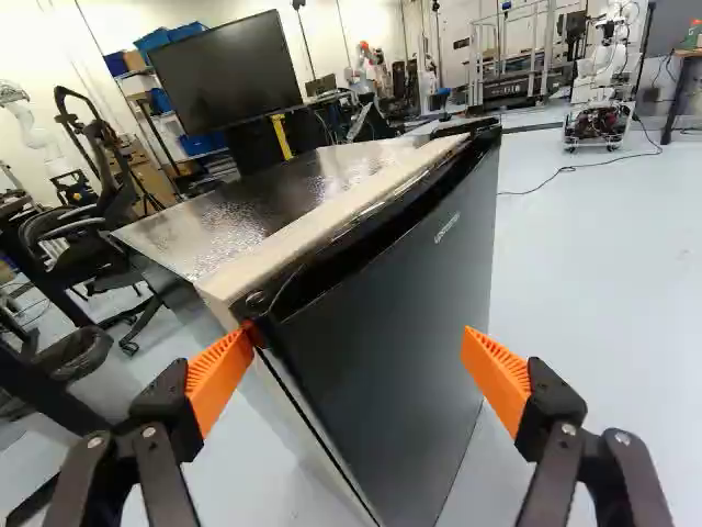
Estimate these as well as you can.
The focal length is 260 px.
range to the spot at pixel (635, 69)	223.7 cm.
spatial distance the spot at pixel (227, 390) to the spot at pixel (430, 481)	52.0 cm.
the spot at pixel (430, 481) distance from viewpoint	49.2 cm.
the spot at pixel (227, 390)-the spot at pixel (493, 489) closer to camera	The spot at pixel (227, 390).
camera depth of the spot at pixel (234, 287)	17.1 cm.
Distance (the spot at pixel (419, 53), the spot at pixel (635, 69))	714.6 cm.
